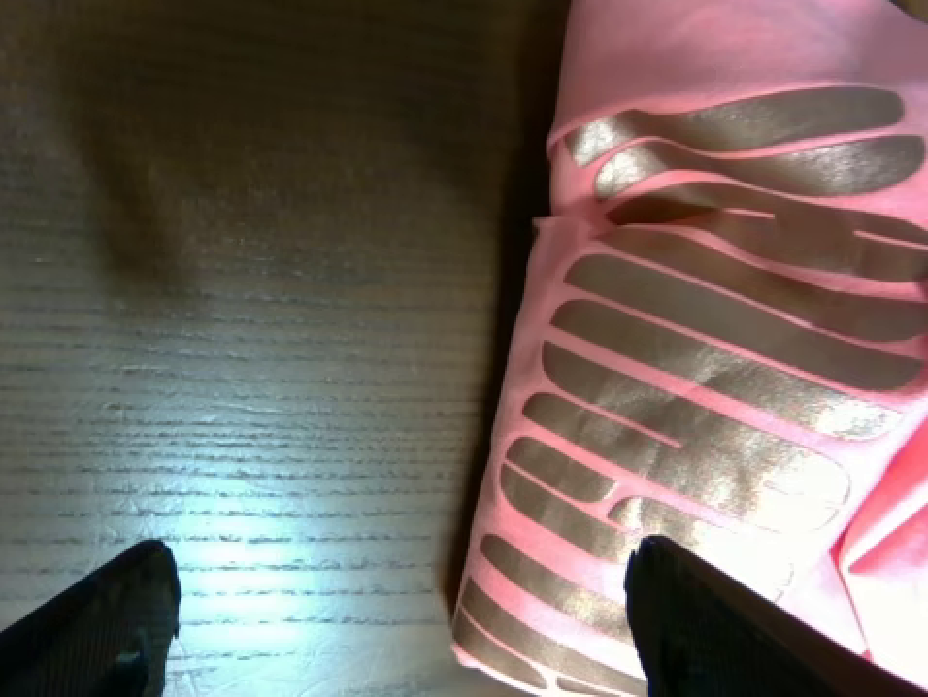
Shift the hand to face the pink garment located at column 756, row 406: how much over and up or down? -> right by 0.074 m and up by 0.004 m
